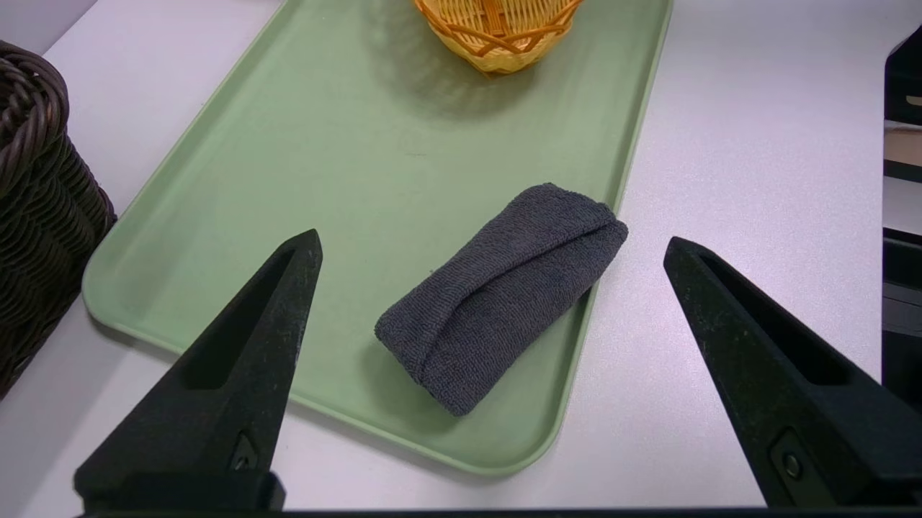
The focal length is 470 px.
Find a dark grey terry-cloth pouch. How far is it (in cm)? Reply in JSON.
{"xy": [459, 328], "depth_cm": 19.2}
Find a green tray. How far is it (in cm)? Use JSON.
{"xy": [356, 141], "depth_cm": 29.5}
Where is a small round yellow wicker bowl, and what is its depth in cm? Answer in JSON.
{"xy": [485, 42], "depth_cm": 26.3}
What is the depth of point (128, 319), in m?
0.251
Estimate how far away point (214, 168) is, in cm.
29.3
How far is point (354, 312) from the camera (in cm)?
24.8
